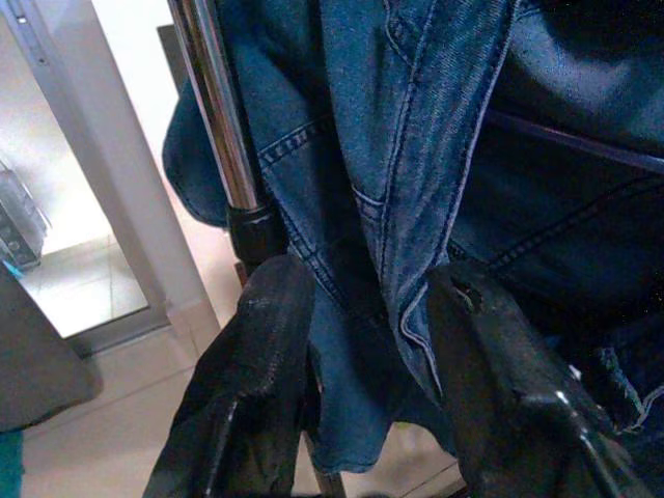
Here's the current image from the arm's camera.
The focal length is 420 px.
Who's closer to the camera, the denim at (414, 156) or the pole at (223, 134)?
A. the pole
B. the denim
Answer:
B
